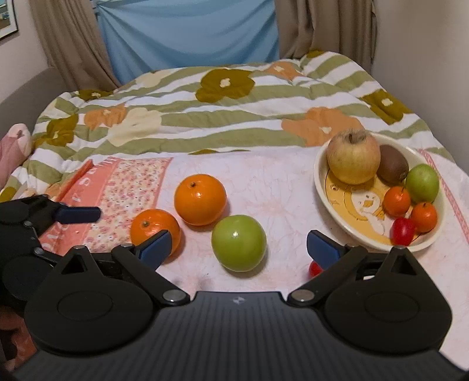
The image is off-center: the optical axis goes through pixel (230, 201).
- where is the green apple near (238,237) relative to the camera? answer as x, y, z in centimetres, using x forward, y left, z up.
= (18.7, -0.1, -5.0)
